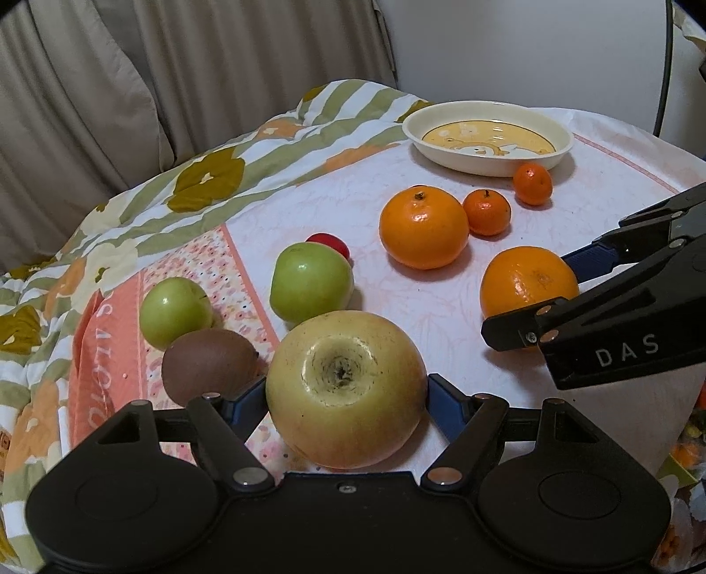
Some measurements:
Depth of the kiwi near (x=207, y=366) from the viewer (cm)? Roughly 17.2 cm.
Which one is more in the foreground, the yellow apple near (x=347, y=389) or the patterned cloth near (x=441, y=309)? The yellow apple is closest.
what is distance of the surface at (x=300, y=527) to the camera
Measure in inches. Depth: 1.9 in.
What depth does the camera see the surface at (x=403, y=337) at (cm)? It's 13.4 cm away.
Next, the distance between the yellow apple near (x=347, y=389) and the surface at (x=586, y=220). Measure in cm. Straight line: 25.9 cm.
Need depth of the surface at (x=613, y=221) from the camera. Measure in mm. I'd say 218 mm.
